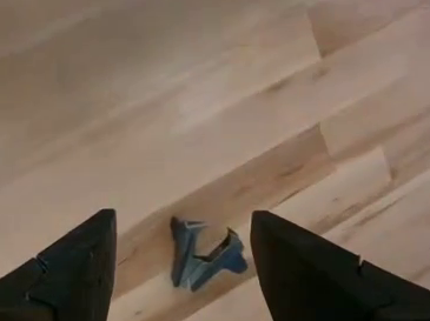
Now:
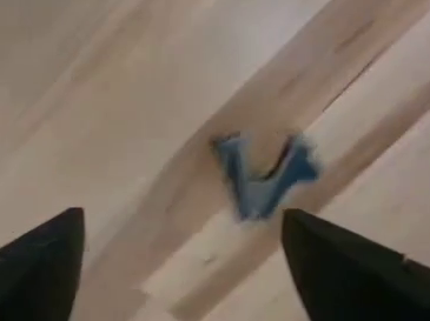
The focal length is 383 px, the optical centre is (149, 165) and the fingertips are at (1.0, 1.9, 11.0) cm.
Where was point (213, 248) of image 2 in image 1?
[145, 303]
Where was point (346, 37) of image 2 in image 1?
[284, 171]
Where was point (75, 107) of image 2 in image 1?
[76, 160]
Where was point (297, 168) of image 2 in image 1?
[231, 258]
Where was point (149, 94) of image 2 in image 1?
[138, 168]
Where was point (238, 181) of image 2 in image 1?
[188, 254]
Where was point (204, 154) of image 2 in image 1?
[163, 226]
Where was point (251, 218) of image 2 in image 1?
[183, 286]
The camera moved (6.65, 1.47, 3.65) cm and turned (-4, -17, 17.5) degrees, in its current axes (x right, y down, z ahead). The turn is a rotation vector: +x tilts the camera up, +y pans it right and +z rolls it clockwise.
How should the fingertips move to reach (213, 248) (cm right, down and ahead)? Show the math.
Same point in image 1: (145, 303)
Lens distortion: small
With the camera's turn undone = (145, 303) rotated by (4, 17, -17.5) degrees = (299, 258)
Shift in x = 299 - 213 = 86 px
Pixels from centre = 299 - 149 = 150 px
Depth = (focal length * move right - pixels from centre * move ahead) / shift = (383 * 6.65 - 150 * 3.65) / 86 = (2546.95 - 547.5) / 86 = 1999.45 / 86 = 23.2 cm
Right of the camera = (x - centre x) * depth / focal length = (213 - 149) * 23.2 / 383 = 3.9 cm
Down from the camera = (y - centre y) * depth / focal length = (248 - 165) * 23.2 / 383 = 5.0 cm
Offset = (right, down, depth) - fingertips = (3.9, 5.0, 23.2) - (1.0, 1.9, 11.0) = (2.9, 3.1, 12.2) cm
Between the fingers? no
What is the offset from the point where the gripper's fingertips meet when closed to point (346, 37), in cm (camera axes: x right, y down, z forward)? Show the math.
Same point in image 1: (284, 171)
Lens distortion: small
With the camera's turn undone = (284, 171) rotated by (4, 17, -17.5) degrees = (421, 76)
Shift in x = 421 - 346 = 75 px
Pixels from centre = 421 - 149 = 272 px
Depth = (focal length * move right - pixels from centre * move ahead) / shift = (383 * 6.65 - 272 * 3.65) / 75 = (2546.95 - 992.8) / 75 = 1554.15 / 75 = 20.7 cm
Right of the camera: about 10.8 cm
Down from the camera: about -7.1 cm
Offset = (right, down, depth) - fingertips = (10.8, -7.1, 20.7) - (1.0, 1.9, 11.0) = (9.8, -9.0, 9.7) cm
Between the fingers? no
